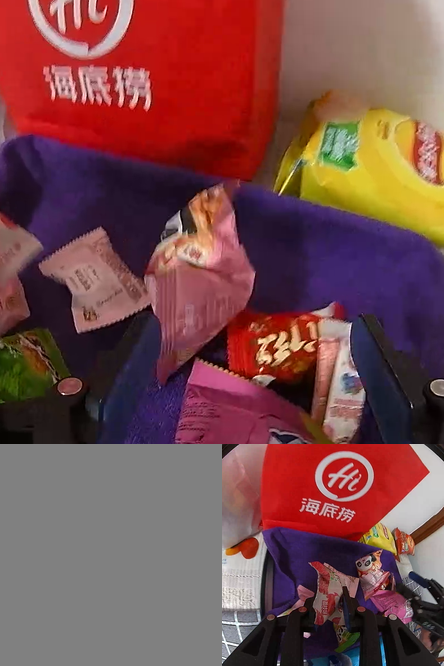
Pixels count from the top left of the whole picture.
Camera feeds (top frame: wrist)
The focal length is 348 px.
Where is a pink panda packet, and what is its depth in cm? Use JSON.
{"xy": [202, 273], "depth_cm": 15.7}
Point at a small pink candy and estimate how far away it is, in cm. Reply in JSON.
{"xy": [95, 279], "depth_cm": 18.9}
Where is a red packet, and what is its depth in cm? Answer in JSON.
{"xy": [278, 346], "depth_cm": 17.1}
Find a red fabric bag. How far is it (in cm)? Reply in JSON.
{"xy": [136, 14], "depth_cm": 15.4}
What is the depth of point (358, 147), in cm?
23.4
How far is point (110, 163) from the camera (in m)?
0.233
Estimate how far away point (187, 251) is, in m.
0.163
